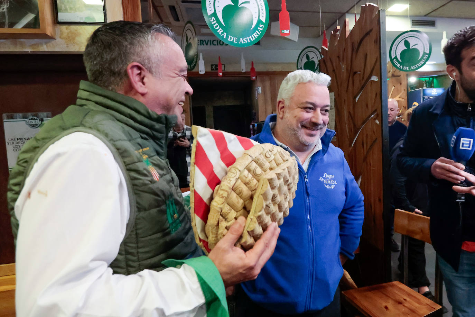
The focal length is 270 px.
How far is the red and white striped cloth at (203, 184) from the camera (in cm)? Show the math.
Opposite edges: (251, 139), (202, 250)
True size ≈ 32.9 cm
Apparent size = √((251 − 202)² + (250 − 139)²) = 121 px
Distance = focal length × true size ÷ apparent size = 270 × 32.9 ÷ 121 = 73.4 cm
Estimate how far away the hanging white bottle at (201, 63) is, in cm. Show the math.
Opposite edges: (200, 52), (201, 74)
True size ≈ 27.3 cm
Apparent size = √((201 − 200)² + (74 − 52)²) = 22 px
Distance = focal length × true size ÷ apparent size = 270 × 27.3 ÷ 22 = 335.0 cm
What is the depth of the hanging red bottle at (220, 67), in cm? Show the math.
Opposite edges: (219, 56), (220, 76)
True size ≈ 35.8 cm
Apparent size = √((220 − 219)² + (76 − 56)²) = 20 px
Distance = focal length × true size ÷ apparent size = 270 × 35.8 ÷ 20 = 483.3 cm
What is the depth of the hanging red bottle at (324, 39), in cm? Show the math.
Opposite edges: (325, 30), (325, 49)
True size ≈ 25.0 cm
Apparent size = 49 − 30 = 19 px
Distance = focal length × true size ÷ apparent size = 270 × 25.0 ÷ 19 = 355.3 cm
